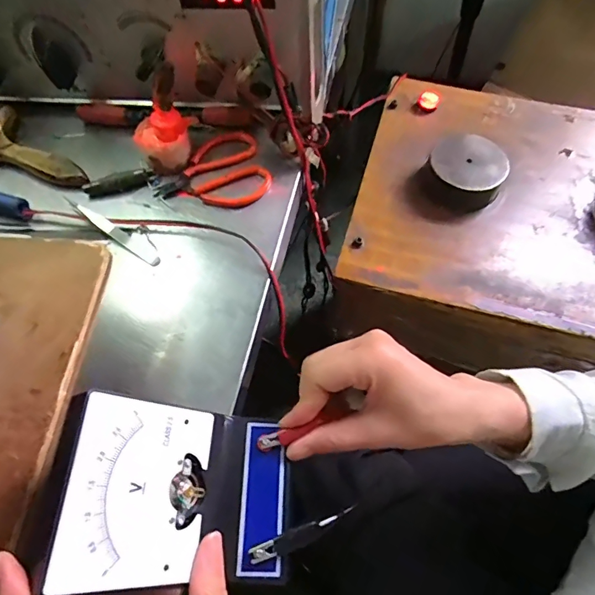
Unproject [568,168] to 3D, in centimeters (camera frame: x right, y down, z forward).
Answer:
(35.5, -16.9, 56.2)

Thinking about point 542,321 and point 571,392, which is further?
point 542,321

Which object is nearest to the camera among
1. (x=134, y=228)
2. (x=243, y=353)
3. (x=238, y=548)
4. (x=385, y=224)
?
(x=238, y=548)

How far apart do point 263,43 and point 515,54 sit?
1.057 metres

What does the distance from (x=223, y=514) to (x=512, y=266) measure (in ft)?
1.347

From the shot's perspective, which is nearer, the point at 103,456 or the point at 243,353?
the point at 103,456

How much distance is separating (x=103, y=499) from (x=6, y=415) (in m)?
0.146

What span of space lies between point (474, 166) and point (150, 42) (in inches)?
14.86

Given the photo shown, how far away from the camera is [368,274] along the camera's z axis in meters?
0.487

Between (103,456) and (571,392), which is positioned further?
(571,392)

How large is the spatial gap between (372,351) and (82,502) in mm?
175

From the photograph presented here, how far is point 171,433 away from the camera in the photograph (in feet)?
0.840

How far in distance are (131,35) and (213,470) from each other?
0.381m

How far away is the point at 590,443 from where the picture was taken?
0.302 m

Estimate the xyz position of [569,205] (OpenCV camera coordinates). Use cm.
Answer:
(33.6, -11.3, 53.0)

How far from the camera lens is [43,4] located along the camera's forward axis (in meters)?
0.378

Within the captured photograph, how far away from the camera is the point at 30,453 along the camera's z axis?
29.8 centimetres

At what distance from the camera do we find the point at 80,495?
213 millimetres

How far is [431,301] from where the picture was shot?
1.563 ft

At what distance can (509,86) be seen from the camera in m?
1.148

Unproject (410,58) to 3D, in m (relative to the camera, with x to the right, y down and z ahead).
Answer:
(0.366, -0.779, 1.396)

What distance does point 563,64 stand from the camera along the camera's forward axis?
101.0 centimetres

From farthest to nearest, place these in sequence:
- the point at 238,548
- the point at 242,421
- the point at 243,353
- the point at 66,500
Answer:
the point at 243,353 → the point at 242,421 → the point at 238,548 → the point at 66,500
